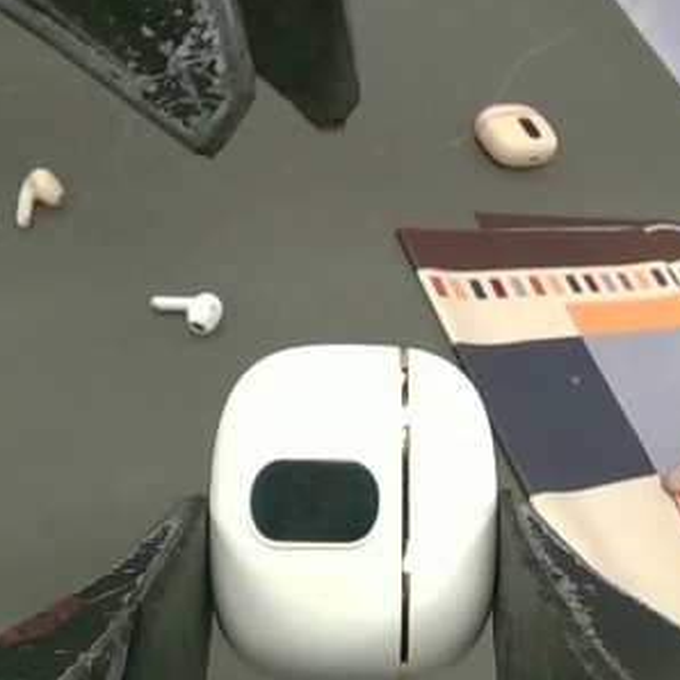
(1) Let's figure out how wide the white case at (350, 507) is.
(1) 42 mm (2) 69 mm (3) 26 mm
Solution: (1) 42 mm
(2) How far should the jaws open to grab the beige case at (519, 133)?
(1) 52 mm (2) 25 mm (3) 105 mm (4) 12 mm
Solution: (1) 52 mm
(3) How far does the beige earbud at (37, 192) sit from the white earbud at (195, 313)?
(1) 96 mm (2) 688 mm (3) 185 mm (4) 357 mm
Solution: (1) 96 mm
(4) For this image, determine the depth of the white earbud at (195, 313).
(1) 409 mm (2) 217 mm
Solution: (1) 409 mm
(5) Depth to the beige case at (519, 133), please.
(1) 2661 mm (2) 572 mm (3) 1234 mm (4) 265 mm
Solution: (2) 572 mm
